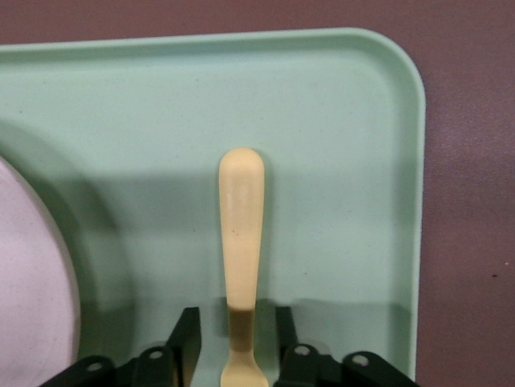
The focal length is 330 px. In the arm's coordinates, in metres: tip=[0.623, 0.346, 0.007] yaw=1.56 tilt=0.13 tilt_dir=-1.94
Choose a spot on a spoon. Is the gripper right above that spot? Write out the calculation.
Spoon: pixel (245, 386)
Going straight down, the gripper lands at: (237, 326)
Offset right in the picture ≈ 0.004 m
Offset up in the picture ≈ -0.027 m
Picture right, in the arm's axes = (cos(yaw), sin(yaw)) = (cos(1.56), sin(1.56)) = (0.011, 1.000)
Picture up, in the arm's axes = (-sin(yaw), cos(yaw)) = (-1.000, 0.011)
Move = offset right × picture right + offset up × picture up = 0.004 × (0.011, 1.000) + (-0.027) × (-1.000, 0.011) = (0.027, 0.004) m
Target = tip + move = (0.623, 0.346) + (0.027, 0.004) = (0.650, 0.350) m
Distance to move = √(0.027² + 0.004²) = 0.027 m
Lined up (within 0.02 m)? 0.027 ≥ 0.02, so no
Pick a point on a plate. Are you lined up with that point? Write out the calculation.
Plate: pixel (30, 288)
Going straight down, the gripper lands at: (237, 326)
Offset right in the picture ≈ -0.109 m
Offset up in the picture ≈ 0.018 m
Picture right, in the arm's axes = (cos(yaw), sin(yaw)) = (cos(1.56), sin(1.56)) = (0.011, 1.000)
Picture up, in the arm's axes = (-sin(yaw), cos(yaw)) = (-1.000, 0.011)
Move = offset right × picture right + offset up × picture up = -0.109 × (0.011, 1.000) + 0.018 × (-1.000, 0.011) = (-0.019, -0.109) m
Target = tip + move = (0.623, 0.346) + (-0.019, -0.109) = (0.604, 0.237) m
Distance to move = √((-0.019)² + (-0.109)²) = 0.111 m
Lined up (within 0.02 m)? 0.111 ≥ 0.02, so no
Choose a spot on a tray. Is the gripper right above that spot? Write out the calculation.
Tray: pixel (117, 128)
Going straight down, the gripper lands at: (237, 326)
Offset right in the picture ≈ -0.059 m
Offset up in the picture ≈ 0.099 m
Picture right, in the arm's axes = (cos(yaw), sin(yaw)) = (cos(1.56), sin(1.56)) = (0.011, 1.000)
Picture up, in the arm's axes = (-sin(yaw), cos(yaw)) = (-1.000, 0.011)
Move = offset right × picture right + offset up × picture up = -0.059 × (0.011, 1.000) + 0.099 × (-1.000, 0.011) = (-0.100, -0.058) m
Target = tip + move = (0.623, 0.346) + (-0.100, -0.058) = (0.523, 0.288) m
Distance to move = √((-0.100)² + (-0.058)²) = 0.116 m
Lined up (within 0.02 m)? 0.116 ≥ 0.02, so no
